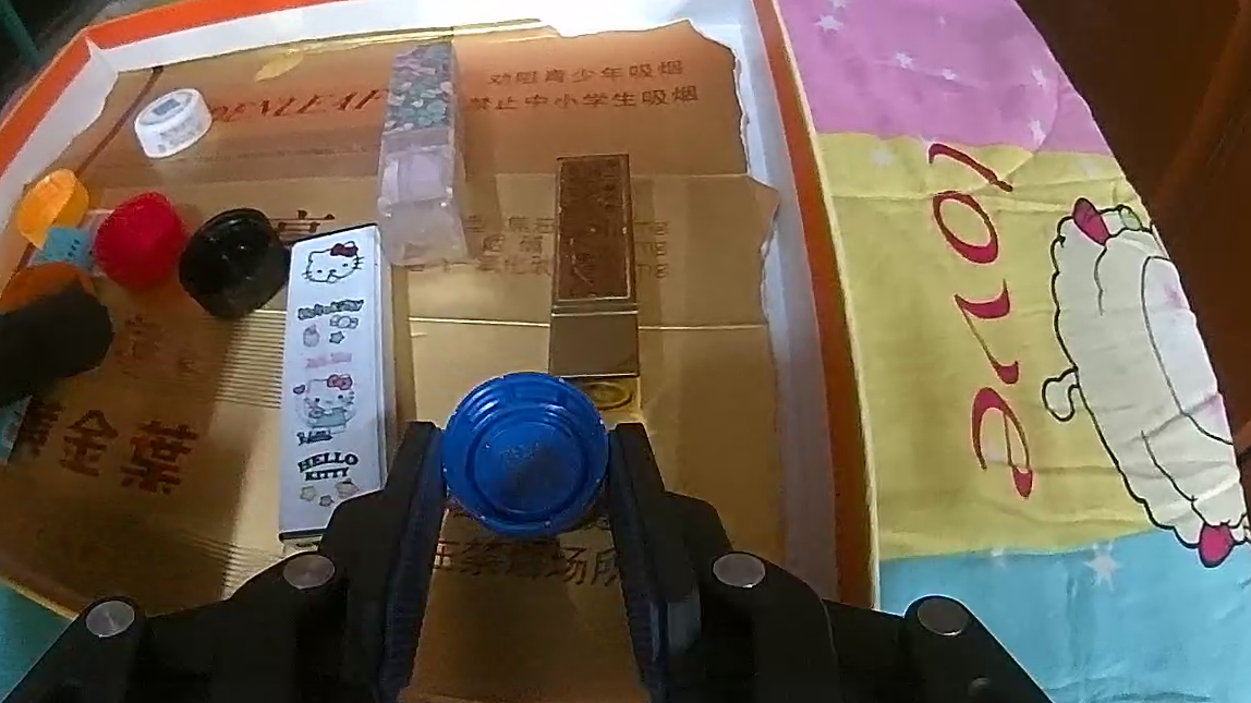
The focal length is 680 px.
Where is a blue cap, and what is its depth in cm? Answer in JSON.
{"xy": [527, 444], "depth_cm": 11.9}
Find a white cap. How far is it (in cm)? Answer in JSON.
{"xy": [175, 119], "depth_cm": 21.9}
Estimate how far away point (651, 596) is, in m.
0.077
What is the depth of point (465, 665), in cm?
11.3
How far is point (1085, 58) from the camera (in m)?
0.501
